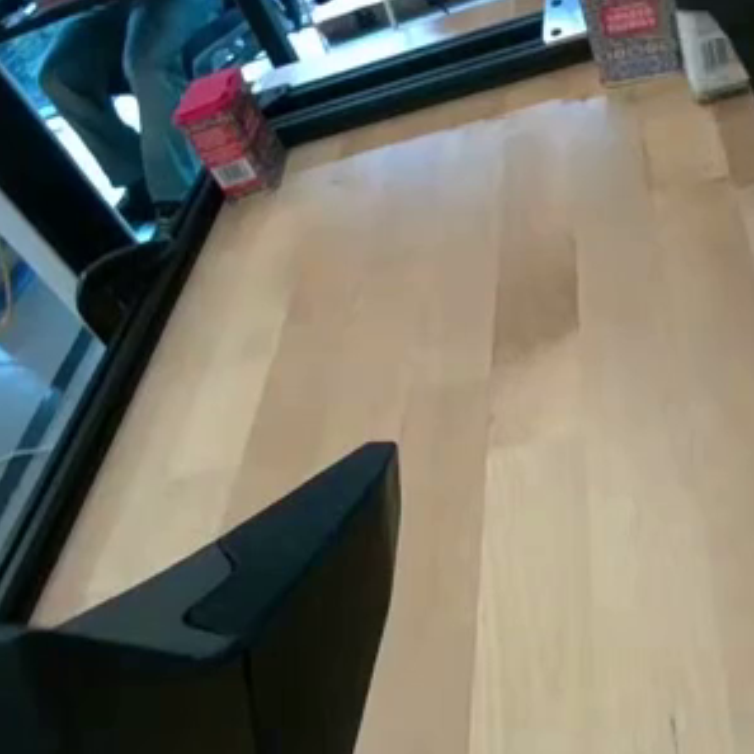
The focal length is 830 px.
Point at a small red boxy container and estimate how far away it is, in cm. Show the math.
Location: (217, 115)
Edges: (199, 82), (259, 188)
Size in pixels = √((259 - 199)² + (188 - 82)²) = 122 px
True size ≈ 9.1 cm
Depth = focal length × true size / size in pixels = 830 × 9.1 / 122 = 61.9 cm
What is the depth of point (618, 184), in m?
0.501
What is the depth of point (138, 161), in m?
2.556
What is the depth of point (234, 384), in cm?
48.6
